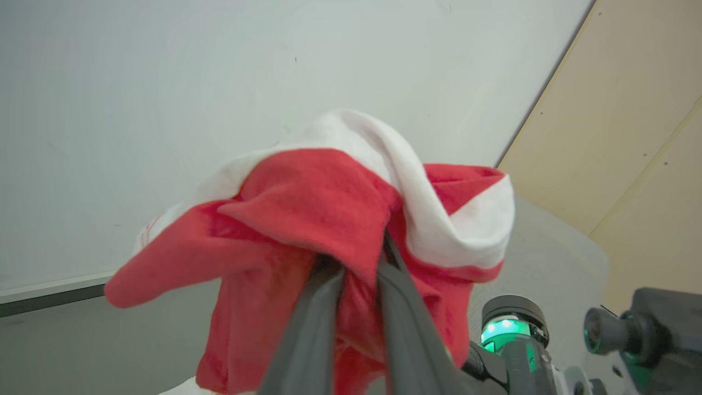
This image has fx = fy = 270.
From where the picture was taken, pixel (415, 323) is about 6.7cm away.
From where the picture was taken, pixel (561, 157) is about 124.9cm away.
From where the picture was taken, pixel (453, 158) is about 125.9cm away.
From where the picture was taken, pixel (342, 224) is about 8.2cm away.
